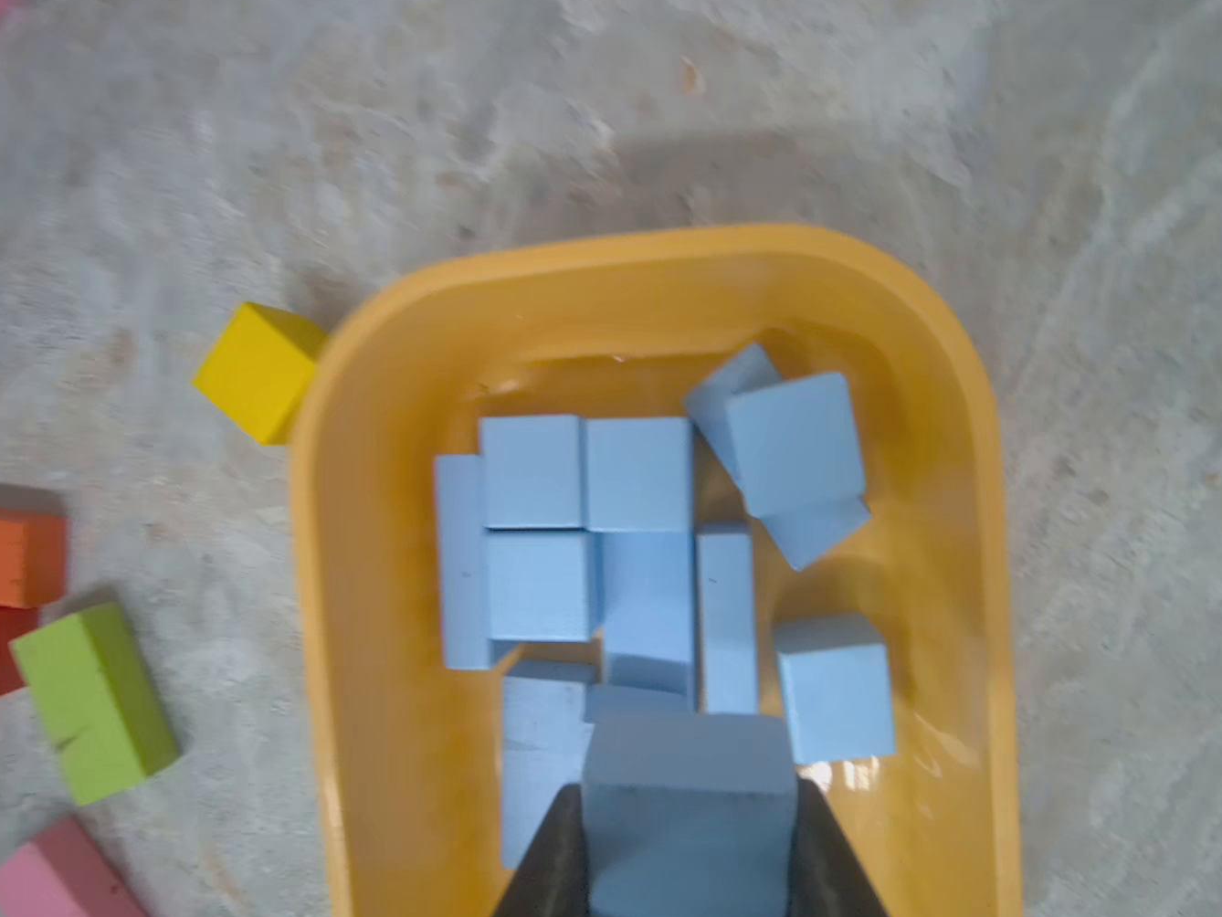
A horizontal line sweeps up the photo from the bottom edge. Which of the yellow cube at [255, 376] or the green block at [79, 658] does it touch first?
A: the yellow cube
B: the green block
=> B: the green block
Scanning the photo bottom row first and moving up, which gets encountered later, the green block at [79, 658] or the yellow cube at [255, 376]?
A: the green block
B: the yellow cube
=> B: the yellow cube
